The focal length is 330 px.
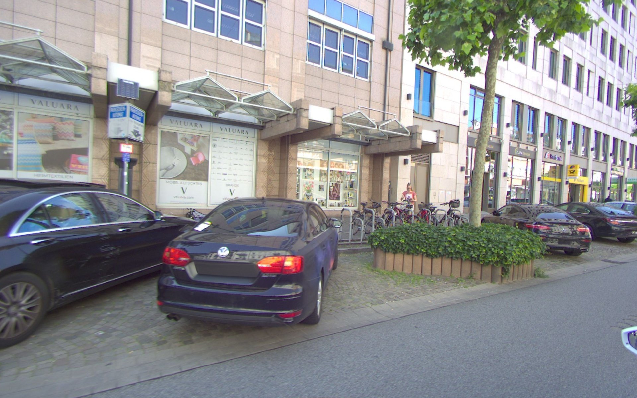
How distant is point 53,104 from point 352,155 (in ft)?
38.4

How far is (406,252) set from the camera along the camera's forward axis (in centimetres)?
662

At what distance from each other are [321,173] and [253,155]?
12.4ft

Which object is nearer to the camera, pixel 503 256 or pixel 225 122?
pixel 503 256

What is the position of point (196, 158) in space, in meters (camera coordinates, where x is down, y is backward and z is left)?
(-1.51, -12.00, 4.55)

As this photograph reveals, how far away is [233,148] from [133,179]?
362cm

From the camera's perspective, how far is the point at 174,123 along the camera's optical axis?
11.5 meters

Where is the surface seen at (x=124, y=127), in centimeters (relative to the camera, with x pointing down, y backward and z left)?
(-160, -739, 445)

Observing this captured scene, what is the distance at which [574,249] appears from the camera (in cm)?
958

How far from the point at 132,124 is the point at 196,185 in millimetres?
4533

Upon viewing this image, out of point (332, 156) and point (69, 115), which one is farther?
point (332, 156)

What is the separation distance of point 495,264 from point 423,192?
12844mm

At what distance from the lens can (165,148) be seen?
11.5 metres

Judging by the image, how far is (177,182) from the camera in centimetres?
1171

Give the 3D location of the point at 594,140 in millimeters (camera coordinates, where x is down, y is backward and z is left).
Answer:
(-5711, -32043, -26862)

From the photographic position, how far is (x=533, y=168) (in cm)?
2538

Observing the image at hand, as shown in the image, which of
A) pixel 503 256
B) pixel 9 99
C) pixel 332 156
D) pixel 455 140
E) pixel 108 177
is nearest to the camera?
pixel 503 256

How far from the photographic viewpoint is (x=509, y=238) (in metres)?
6.37

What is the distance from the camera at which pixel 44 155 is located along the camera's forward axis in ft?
31.7

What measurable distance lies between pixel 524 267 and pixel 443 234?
2077 mm

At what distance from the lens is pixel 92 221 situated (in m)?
4.15

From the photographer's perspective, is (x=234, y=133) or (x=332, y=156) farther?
(x=332, y=156)

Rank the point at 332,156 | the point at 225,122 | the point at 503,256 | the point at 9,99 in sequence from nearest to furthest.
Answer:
the point at 503,256, the point at 9,99, the point at 225,122, the point at 332,156
